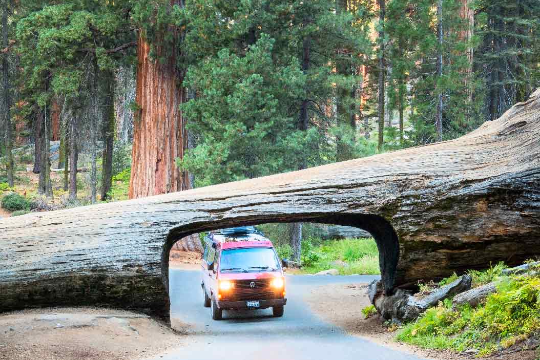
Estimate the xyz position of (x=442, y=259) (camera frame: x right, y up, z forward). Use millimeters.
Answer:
(3322, -1521, 13610)

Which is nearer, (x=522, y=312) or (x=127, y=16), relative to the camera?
(x=522, y=312)

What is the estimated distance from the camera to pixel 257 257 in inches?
682

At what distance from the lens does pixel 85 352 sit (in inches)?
407

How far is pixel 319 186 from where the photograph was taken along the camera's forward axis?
14099 mm

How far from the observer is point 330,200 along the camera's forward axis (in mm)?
13886

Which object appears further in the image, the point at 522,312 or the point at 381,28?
the point at 381,28

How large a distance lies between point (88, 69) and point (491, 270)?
770 inches

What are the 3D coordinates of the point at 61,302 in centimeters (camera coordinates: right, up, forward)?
(-406, -238, 1332)

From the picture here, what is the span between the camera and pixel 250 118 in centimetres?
2536

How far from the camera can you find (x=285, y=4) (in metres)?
25.5

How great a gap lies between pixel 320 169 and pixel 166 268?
12.9 feet

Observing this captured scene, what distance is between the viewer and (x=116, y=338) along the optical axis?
11591mm

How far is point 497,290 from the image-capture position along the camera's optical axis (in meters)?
10.8

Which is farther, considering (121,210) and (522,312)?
(121,210)

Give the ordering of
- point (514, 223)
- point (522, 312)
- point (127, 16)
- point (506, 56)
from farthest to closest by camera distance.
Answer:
point (506, 56) → point (127, 16) → point (514, 223) → point (522, 312)

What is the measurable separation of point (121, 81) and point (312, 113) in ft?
62.6

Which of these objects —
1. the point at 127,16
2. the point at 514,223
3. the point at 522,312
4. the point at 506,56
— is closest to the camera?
the point at 522,312

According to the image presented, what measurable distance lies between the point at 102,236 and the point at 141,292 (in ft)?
4.48

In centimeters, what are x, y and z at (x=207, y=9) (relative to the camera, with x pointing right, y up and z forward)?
(-220, 598, 2389)

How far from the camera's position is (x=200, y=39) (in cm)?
2442

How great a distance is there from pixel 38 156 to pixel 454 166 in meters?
35.1

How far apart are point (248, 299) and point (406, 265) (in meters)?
4.78
